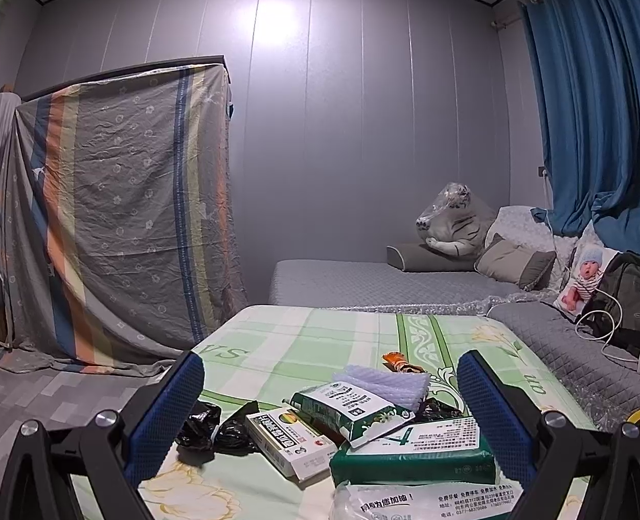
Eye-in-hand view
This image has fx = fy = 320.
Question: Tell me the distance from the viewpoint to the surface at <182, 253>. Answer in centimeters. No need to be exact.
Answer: 150 centimeters.

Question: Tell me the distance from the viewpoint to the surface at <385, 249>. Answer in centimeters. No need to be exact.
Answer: 226 centimeters.

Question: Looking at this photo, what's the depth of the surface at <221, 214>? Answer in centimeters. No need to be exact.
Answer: 154 centimeters.

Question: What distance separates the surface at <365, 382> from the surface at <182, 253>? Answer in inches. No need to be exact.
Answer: 52 inches.

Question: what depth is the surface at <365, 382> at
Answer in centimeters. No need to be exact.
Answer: 43 centimeters.

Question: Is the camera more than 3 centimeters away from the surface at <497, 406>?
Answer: Yes.

